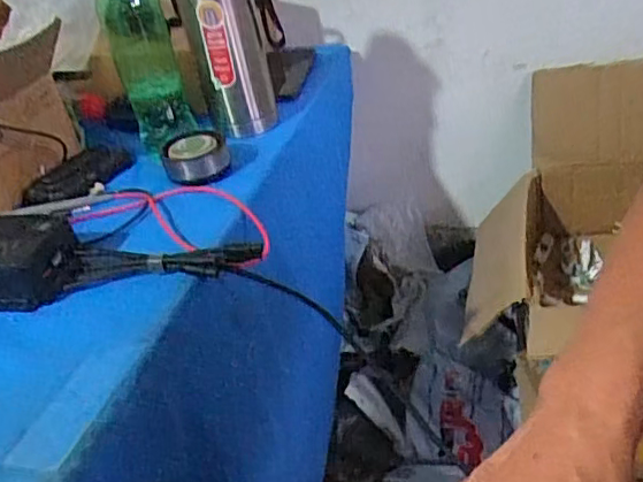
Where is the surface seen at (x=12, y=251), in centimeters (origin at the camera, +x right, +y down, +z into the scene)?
(-24.3, 0.9, 56.7)

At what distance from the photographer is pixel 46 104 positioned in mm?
750

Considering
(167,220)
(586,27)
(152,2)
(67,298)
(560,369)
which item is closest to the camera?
(560,369)

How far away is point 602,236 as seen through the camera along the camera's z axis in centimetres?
101.3

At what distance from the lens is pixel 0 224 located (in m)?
0.600

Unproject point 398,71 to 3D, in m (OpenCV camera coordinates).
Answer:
(0.117, -0.250, 0.979)

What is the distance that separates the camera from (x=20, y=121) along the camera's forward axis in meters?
0.710

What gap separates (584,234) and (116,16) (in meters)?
0.708

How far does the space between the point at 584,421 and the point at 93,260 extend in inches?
16.98

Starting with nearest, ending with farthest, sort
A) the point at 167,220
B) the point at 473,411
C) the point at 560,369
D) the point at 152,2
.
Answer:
the point at 560,369 → the point at 167,220 → the point at 152,2 → the point at 473,411

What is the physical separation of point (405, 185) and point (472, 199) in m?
0.124

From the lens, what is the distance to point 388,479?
98.2cm

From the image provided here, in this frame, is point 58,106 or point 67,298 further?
point 58,106

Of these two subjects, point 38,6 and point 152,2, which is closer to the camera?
point 38,6

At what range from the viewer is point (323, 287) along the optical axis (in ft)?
3.323

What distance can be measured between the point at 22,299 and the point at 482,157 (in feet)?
2.433

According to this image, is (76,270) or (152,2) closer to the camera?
(76,270)

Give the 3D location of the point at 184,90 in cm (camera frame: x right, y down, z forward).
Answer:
(-14.5, -16.4, 75.4)

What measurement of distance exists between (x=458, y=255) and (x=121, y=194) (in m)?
0.635

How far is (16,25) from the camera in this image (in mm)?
667

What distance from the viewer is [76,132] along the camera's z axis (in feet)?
2.600

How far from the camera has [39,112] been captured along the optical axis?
740mm

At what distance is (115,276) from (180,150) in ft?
0.623
